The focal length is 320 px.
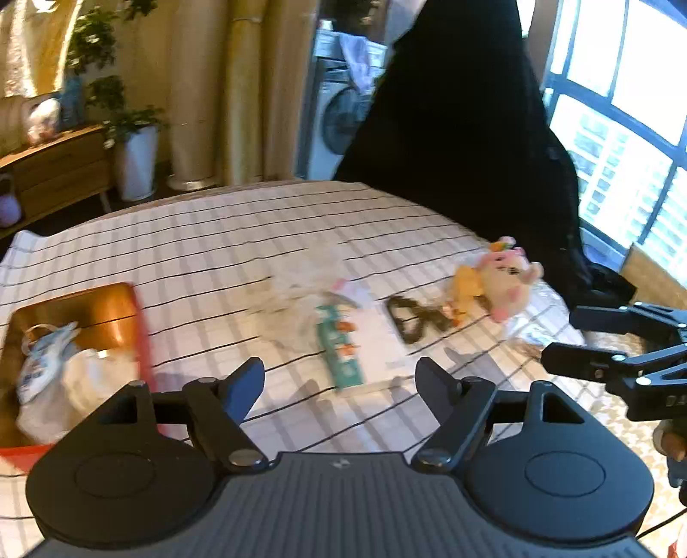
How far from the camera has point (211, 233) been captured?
0.515 meters

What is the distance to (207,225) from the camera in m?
0.530

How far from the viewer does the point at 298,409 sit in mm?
300

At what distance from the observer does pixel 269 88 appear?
1429mm

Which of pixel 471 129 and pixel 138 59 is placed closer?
pixel 471 129

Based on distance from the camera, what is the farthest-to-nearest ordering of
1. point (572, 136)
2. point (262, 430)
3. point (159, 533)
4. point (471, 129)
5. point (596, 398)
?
point (572, 136) > point (471, 129) > point (596, 398) > point (262, 430) > point (159, 533)

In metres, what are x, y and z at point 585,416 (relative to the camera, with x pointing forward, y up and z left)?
(0.062, -0.035, -0.065)

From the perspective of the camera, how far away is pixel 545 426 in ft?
0.204

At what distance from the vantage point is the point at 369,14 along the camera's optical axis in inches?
68.72

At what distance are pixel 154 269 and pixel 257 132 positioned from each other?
4.596ft

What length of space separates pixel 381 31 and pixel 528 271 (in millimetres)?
2259

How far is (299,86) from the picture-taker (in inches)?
56.45

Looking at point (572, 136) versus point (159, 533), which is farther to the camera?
point (572, 136)

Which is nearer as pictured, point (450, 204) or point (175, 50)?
point (450, 204)

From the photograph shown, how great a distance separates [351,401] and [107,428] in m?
0.282

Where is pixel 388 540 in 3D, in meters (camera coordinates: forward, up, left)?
(0.036, -0.037, -0.007)

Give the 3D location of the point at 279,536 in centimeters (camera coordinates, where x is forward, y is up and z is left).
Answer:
(3.7, -3.7, 0.9)

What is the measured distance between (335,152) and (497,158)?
1466 mm

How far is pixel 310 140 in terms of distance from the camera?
177.5 cm

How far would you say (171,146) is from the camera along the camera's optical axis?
155.2 cm

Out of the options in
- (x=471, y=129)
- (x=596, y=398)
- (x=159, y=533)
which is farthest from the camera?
(x=471, y=129)

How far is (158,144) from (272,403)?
192.2cm

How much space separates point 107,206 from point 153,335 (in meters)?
1.555
